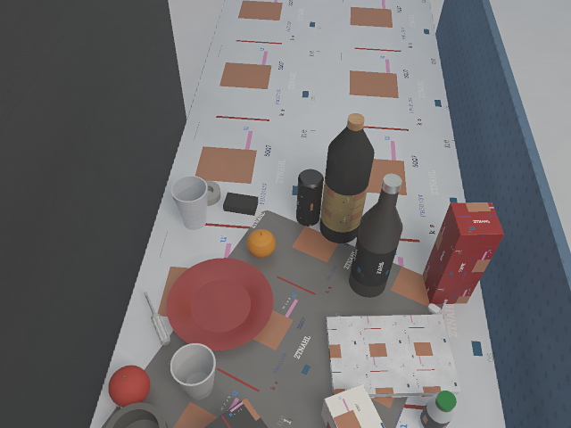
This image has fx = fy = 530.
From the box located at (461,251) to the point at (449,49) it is 109.0 cm.
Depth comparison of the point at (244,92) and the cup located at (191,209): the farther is the point at (244,92).
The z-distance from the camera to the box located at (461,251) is 92.4 cm.
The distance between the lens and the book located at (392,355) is 96.8 cm.
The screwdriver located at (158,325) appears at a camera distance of 99.9 cm.
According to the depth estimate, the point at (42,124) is 115.1 cm from the camera.
